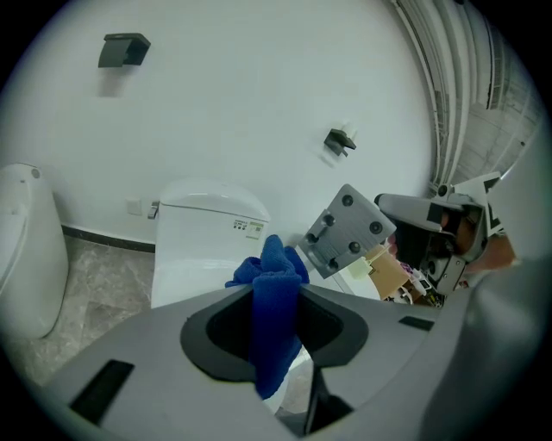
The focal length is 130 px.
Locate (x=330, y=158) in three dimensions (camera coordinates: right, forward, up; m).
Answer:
(0.348, 0.708, 0.383)

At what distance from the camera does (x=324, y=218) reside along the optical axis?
0.15 m

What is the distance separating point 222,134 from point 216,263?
515 millimetres

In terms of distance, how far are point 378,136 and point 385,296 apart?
1.24m

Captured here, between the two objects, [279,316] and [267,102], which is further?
[267,102]

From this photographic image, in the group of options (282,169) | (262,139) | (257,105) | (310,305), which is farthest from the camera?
(282,169)

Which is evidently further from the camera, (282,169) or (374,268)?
(374,268)

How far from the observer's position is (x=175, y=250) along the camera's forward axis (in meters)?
0.36

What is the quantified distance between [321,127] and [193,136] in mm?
604

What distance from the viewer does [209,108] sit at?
371mm

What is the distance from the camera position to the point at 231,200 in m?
0.39

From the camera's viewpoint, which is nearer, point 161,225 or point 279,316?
point 279,316

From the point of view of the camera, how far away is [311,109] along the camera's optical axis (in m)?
0.50

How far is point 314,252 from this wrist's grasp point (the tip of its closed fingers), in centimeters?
7.1

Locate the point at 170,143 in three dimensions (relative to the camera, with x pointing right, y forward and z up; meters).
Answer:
(-0.410, 0.391, 0.313)

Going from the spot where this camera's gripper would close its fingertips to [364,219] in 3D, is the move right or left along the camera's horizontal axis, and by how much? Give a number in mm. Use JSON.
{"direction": "right", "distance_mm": 86}

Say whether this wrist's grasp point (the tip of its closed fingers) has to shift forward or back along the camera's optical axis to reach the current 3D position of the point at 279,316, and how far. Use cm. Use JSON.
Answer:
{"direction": "back", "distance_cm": 2.2}

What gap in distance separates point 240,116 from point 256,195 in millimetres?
389

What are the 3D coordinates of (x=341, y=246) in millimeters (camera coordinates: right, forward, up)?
(78, 137, -29)

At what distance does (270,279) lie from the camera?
3.54 inches

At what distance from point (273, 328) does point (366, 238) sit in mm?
122

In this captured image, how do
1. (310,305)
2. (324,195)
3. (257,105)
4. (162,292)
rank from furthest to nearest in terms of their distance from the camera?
1. (324,195)
2. (257,105)
3. (162,292)
4. (310,305)

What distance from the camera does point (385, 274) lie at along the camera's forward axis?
830 millimetres

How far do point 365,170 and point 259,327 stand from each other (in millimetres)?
1185

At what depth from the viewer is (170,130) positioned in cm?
36.2

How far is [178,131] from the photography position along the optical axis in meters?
0.38

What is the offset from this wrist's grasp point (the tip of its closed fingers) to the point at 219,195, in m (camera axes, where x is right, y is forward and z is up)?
(-0.167, 0.254, 0.132)
